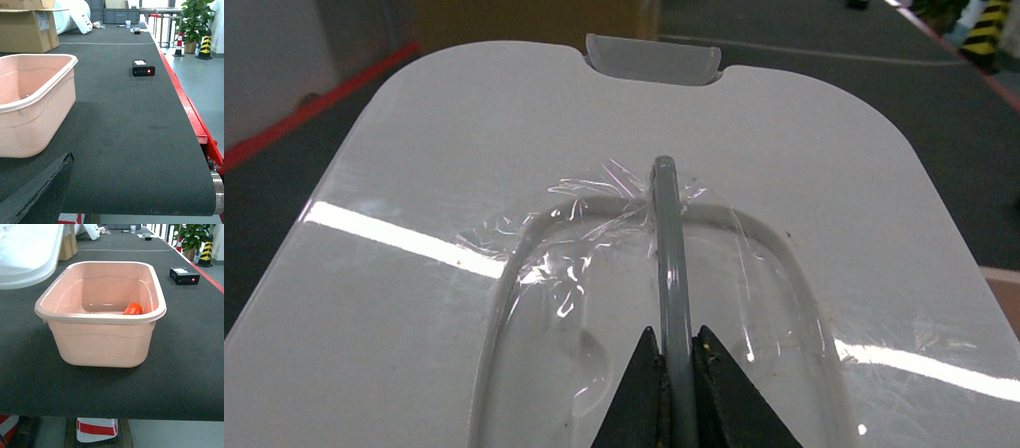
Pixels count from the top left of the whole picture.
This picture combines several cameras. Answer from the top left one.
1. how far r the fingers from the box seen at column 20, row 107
28.4cm
